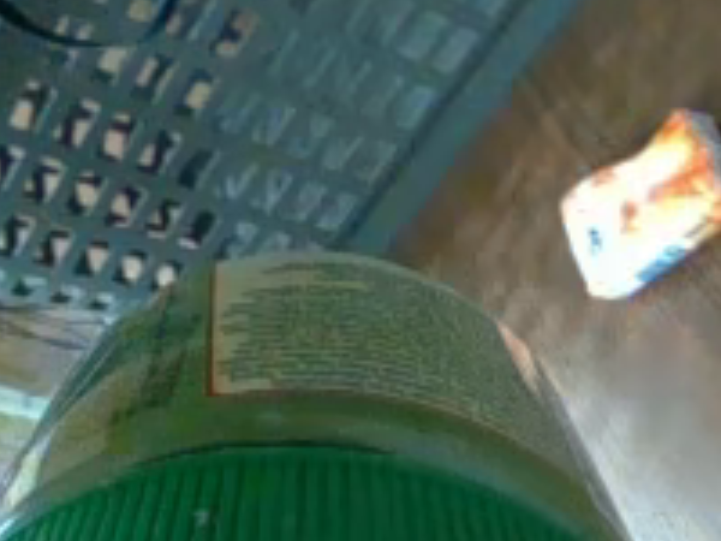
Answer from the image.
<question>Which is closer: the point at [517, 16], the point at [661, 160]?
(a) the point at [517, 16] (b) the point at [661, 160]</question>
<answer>b</answer>
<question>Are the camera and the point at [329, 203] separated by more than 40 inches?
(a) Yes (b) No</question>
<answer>b</answer>
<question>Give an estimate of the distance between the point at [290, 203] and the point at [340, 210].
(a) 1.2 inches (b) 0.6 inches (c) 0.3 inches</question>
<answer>a</answer>
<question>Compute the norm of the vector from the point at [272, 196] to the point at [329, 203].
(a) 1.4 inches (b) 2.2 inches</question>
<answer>a</answer>
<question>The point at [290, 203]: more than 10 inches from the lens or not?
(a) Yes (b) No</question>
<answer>a</answer>
